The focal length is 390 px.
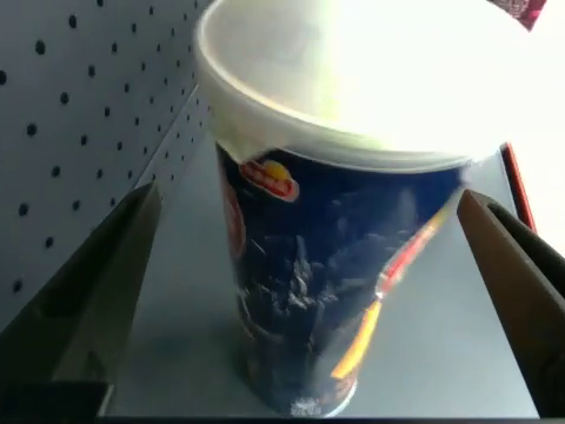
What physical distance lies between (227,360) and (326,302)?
14.4 centimetres

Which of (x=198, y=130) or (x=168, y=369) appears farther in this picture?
(x=198, y=130)

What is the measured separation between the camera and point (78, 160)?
0.22 meters

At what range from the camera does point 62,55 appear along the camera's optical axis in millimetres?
201

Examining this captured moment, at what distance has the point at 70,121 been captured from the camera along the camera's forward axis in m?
0.21

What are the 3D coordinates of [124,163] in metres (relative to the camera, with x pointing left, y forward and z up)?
(0.108, 0.266, 0.033)

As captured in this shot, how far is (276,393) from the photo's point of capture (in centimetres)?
19.3

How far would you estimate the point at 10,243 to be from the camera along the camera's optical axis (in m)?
0.18

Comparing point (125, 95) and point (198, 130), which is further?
point (198, 130)

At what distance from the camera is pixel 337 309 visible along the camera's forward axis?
0.13 meters

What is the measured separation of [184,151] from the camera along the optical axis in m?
0.36

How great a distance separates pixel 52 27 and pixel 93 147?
6.6 centimetres

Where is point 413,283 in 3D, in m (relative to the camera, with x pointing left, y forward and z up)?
(-0.094, 0.277, -0.051)

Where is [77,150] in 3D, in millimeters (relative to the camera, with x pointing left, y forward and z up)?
(114, 217, 34)

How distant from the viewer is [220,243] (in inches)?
12.02

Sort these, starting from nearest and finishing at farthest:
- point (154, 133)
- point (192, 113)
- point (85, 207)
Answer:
point (85, 207) < point (154, 133) < point (192, 113)

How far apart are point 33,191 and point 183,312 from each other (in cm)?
12.1

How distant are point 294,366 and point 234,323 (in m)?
0.11

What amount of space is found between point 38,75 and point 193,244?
0.16m

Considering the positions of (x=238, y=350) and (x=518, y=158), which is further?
(x=518, y=158)

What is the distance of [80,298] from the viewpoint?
0.08 m

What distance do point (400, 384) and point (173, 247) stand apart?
0.613 ft

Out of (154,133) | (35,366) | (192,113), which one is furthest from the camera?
(192,113)
